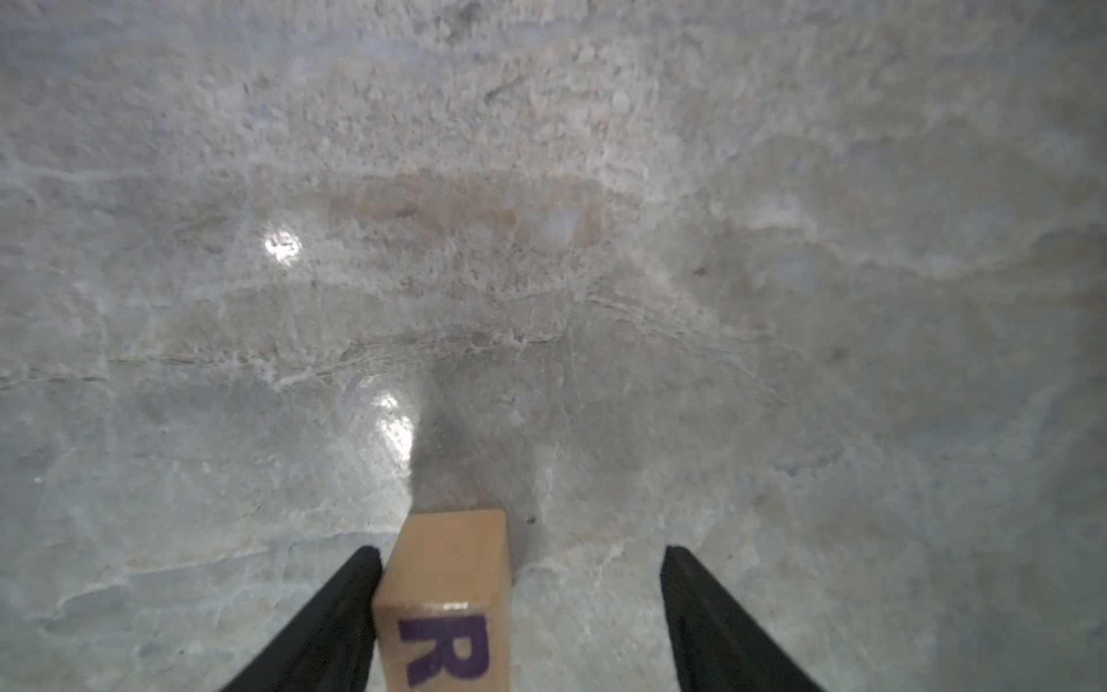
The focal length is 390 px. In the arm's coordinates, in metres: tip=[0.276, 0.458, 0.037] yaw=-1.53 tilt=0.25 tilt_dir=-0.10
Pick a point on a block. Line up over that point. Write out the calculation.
Block: at (444, 592)
Where the gripper would land: (529, 516)
Error right in the image ~ -0.021 m
Error up in the image ~ 0.000 m
Image right, in the arm's axes = (cos(yaw), sin(yaw)) = (cos(-1.53), sin(-1.53)) = (0.041, -0.999)
Image up, in the arm's axes = (-sin(yaw), cos(yaw)) = (0.999, 0.041)
Move = error right * image right + error up * image up = -0.021 * (0.041, -0.999) + 0.000 * (0.999, 0.041) = (-0.001, 0.021) m
New position = tip + move = (0.276, 0.458) + (-0.001, 0.021) = (0.275, 0.479) m
Length of the move = sqrt((-0.001)**2 + 0.021**2) = 0.021 m
Lined up before the move (within 0.02 m)? 0.021 >= 0.02, so no
